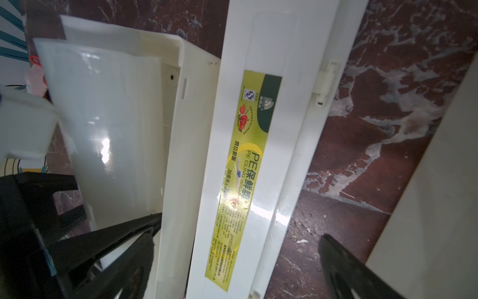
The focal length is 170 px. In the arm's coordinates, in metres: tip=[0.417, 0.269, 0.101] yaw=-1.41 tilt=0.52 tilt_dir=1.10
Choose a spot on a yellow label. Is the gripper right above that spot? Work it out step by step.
Yellow label: pixel (259, 89)
Going straight down, the gripper lands at: (263, 199)
Gap right in the image ~ -0.003 m
Gap up in the image ~ 0.085 m
Image right, in the arm's axes = (cos(yaw), sin(yaw)) = (cos(-1.41), sin(-1.41)) = (0.160, -0.987)
Image up, in the arm's axes = (-sin(yaw), cos(yaw)) = (0.987, 0.160)
Move = gap right * image right + gap up * image up = -0.003 * (0.160, -0.987) + 0.085 * (0.987, 0.160) = (0.083, 0.017) m
Goal = tip + move = (0.417, 0.269) + (0.083, 0.017) = (0.500, 0.286) m
Length of the move = sqrt(0.083**2 + 0.017**2) = 0.085 m
Lined up (within 0.02 m)? 0.085 >= 0.02, so no
